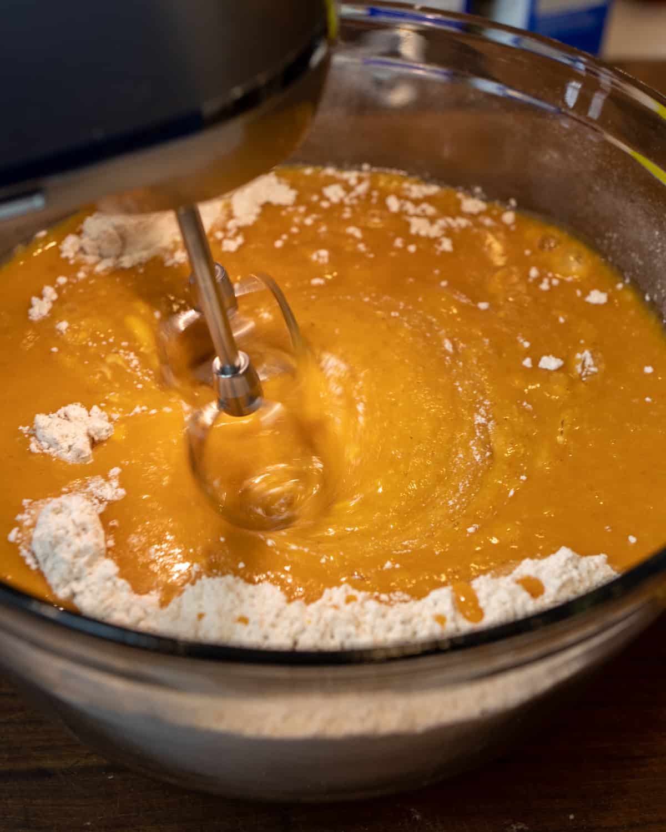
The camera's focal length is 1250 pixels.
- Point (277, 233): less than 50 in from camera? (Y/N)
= Y
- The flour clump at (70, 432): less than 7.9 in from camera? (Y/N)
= N
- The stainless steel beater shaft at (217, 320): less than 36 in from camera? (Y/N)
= Y
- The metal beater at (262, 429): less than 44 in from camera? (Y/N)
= Y
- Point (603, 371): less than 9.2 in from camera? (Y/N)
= N
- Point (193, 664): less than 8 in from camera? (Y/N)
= N
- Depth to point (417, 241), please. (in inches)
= 22.6
